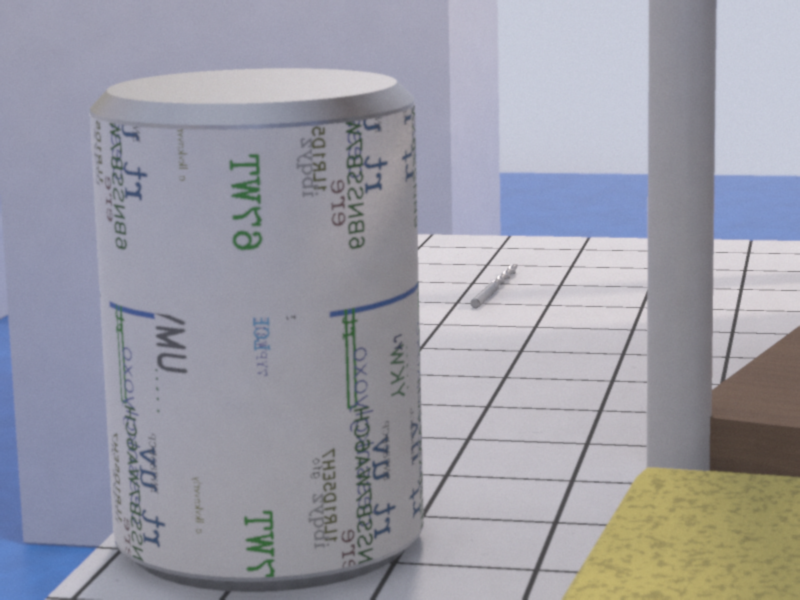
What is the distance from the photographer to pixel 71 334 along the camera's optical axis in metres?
2.385

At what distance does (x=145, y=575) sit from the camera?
18.43 inches

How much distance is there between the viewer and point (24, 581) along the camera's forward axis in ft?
7.673

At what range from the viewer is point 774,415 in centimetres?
52.9

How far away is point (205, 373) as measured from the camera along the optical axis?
442 mm

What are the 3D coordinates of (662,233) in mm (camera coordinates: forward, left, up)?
(515, -67, 17)

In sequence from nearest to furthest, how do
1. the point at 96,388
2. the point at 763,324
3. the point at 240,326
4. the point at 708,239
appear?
the point at 240,326
the point at 708,239
the point at 763,324
the point at 96,388

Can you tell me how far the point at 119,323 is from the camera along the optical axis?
0.454 meters

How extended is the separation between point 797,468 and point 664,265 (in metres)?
0.062

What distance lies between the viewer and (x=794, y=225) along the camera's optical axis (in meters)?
4.323

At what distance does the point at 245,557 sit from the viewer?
1.476 feet

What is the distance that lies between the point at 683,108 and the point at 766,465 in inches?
3.74

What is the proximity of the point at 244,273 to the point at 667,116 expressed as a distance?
130 millimetres

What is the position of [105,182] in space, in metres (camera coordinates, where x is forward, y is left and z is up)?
(0.450, 0.065, 0.026)

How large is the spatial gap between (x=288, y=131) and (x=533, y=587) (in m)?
0.116

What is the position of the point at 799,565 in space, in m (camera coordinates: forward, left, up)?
(0.364, -0.072, -0.048)

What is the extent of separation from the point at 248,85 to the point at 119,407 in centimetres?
7.9

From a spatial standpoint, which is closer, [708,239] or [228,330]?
[228,330]

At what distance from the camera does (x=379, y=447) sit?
45.7 centimetres

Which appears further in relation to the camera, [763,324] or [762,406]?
[763,324]

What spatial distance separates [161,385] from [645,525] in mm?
119

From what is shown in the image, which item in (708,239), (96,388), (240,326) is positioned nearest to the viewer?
(240,326)

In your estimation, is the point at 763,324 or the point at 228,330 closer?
the point at 228,330
